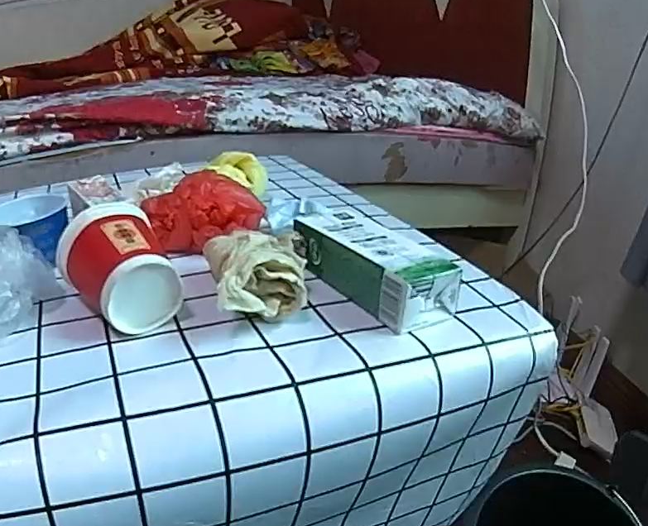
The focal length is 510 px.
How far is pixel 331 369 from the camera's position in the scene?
0.278 meters

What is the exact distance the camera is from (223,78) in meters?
1.349

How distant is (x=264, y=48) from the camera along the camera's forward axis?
1521mm

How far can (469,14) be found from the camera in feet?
4.062

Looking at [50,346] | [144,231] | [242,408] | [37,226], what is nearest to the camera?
[242,408]

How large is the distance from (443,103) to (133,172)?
656mm

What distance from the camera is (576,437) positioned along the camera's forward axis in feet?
2.944

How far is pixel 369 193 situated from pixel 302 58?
31.14 inches

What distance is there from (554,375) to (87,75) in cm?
156.0

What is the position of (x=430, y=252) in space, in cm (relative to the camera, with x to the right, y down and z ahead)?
(7.4, -0.9, 34.9)

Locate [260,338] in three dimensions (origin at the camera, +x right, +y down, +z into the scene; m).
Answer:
(-0.039, 0.046, 0.304)

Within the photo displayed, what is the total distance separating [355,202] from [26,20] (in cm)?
190.4

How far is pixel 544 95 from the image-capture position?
1.105m

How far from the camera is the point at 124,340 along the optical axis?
0.960ft

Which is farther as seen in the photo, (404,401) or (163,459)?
(404,401)

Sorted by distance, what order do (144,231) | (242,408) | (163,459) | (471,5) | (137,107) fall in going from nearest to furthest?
1. (163,459)
2. (242,408)
3. (144,231)
4. (137,107)
5. (471,5)

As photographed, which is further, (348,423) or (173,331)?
(173,331)

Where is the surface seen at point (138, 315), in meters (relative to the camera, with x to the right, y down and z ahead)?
(-0.112, 0.030, 0.293)

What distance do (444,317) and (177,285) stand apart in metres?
0.179

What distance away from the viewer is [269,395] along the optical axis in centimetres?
25.5

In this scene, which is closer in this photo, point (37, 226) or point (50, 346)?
point (50, 346)

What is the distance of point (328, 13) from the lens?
1.850m

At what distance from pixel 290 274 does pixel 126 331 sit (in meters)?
0.108
